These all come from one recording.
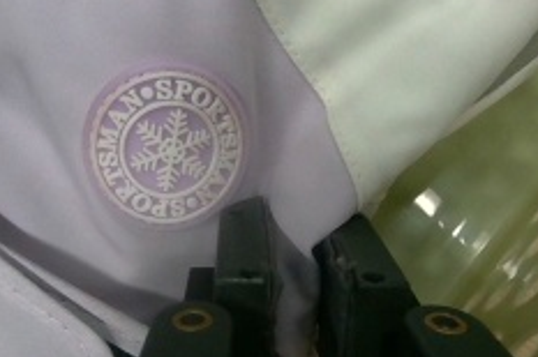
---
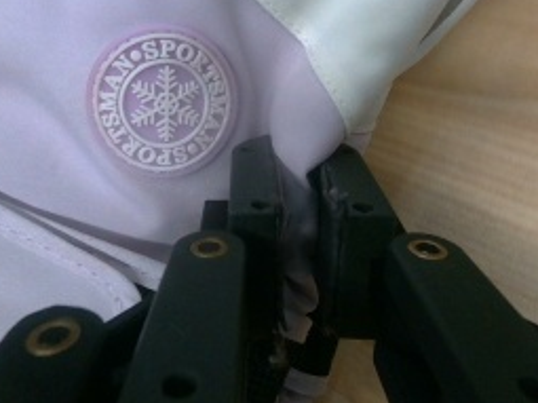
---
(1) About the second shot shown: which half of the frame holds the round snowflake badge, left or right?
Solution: left
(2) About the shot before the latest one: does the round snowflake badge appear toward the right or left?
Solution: left
